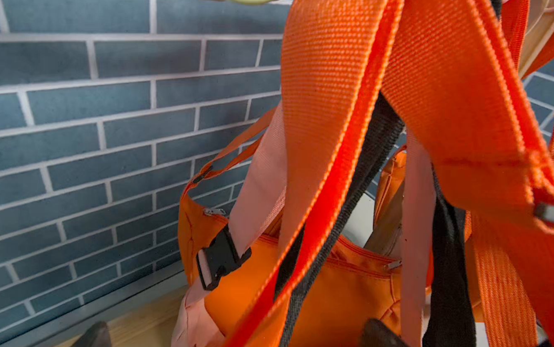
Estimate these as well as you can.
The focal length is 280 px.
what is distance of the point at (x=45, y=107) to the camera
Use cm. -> 24.3cm.
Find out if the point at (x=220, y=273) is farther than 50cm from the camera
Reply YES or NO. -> NO
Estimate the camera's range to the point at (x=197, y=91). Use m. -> The point at (x=197, y=91) sits about 0.350m away.
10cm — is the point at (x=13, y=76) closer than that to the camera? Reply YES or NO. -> NO
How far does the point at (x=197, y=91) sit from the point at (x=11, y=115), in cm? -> ~19.5cm
